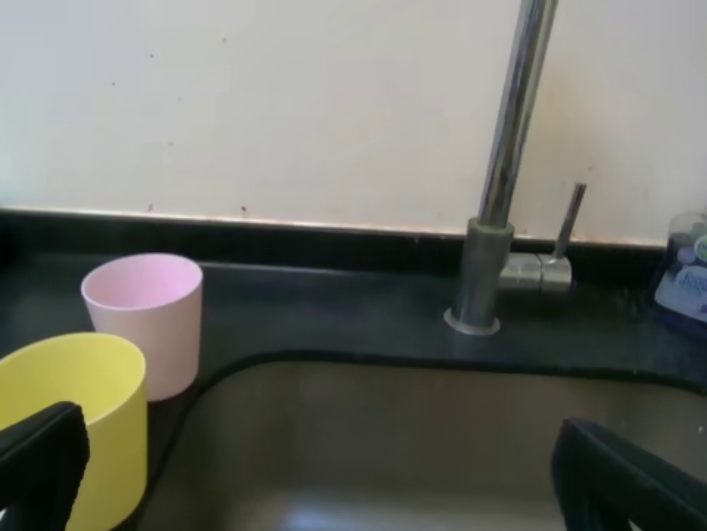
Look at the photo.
[INFO] depth to the surface at (145, 244): 475 mm
[INFO] closer to camera (the surface at (663, 368) vs the surface at (89, 205)): The surface at (663, 368)
[INFO] nearer of the surface at (495, 208) and the surface at (279, 291): The surface at (495, 208)
[INFO] the surface at (196, 170) or the surface at (611, 372) farther away: The surface at (196, 170)
[INFO] the surface at (145, 244) / the surface at (495, 208) distance: 336 mm
